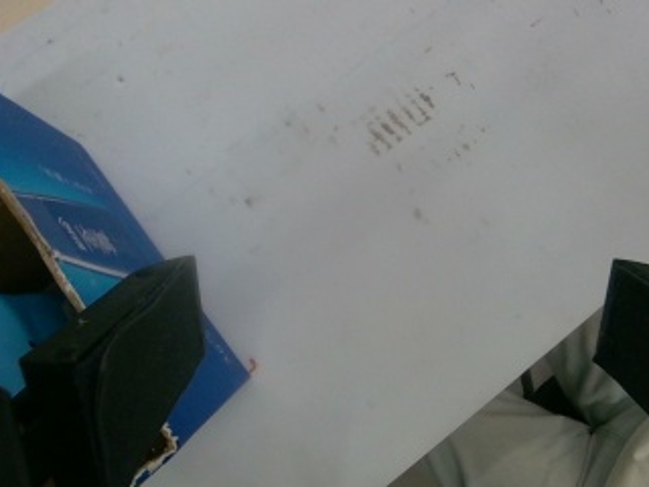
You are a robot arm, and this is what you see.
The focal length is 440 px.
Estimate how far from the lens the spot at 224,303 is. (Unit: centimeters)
37.2
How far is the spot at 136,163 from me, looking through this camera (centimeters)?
38.5
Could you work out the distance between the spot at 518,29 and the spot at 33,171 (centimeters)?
39.9
